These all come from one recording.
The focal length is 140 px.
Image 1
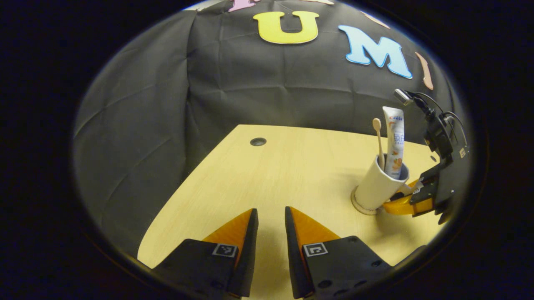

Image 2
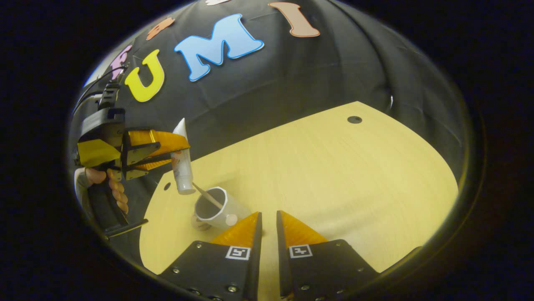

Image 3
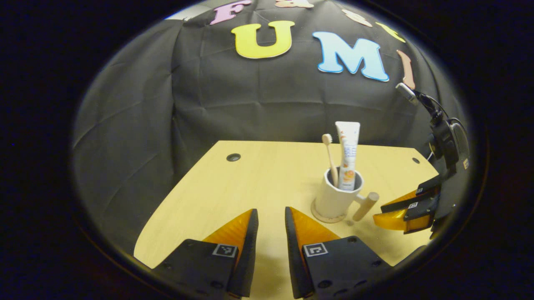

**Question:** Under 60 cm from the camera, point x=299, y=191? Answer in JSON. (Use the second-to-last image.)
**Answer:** {"value": true}

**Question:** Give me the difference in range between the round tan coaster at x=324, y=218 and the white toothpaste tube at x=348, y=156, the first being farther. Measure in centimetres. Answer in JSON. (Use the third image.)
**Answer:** {"value_cm": 5.9}

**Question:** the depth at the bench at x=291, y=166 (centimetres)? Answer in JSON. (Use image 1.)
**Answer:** {"value_cm": 39.4}

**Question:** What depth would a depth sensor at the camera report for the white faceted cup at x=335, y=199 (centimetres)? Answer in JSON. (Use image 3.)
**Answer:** {"value_cm": 22.0}

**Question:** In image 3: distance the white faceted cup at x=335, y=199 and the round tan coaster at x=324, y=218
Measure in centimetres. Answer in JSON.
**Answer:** {"value_cm": 8.5}

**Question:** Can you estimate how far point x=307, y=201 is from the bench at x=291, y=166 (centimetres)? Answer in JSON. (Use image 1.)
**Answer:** {"value_cm": 13.7}

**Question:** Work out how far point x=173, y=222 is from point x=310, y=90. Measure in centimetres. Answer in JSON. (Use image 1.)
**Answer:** {"value_cm": 76.6}

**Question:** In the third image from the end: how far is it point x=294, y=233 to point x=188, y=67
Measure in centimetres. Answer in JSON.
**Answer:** {"value_cm": 101.6}

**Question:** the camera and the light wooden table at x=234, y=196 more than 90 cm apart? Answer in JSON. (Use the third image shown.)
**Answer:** {"value": false}

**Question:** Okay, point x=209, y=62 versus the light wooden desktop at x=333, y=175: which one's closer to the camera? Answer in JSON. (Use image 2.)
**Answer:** {"value": "light wooden desktop at x=333, y=175"}

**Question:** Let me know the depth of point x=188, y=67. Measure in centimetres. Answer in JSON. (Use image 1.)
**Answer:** {"value_cm": 58.0}

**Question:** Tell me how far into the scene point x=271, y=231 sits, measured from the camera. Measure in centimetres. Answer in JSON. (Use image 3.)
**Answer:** {"value_cm": 27.5}

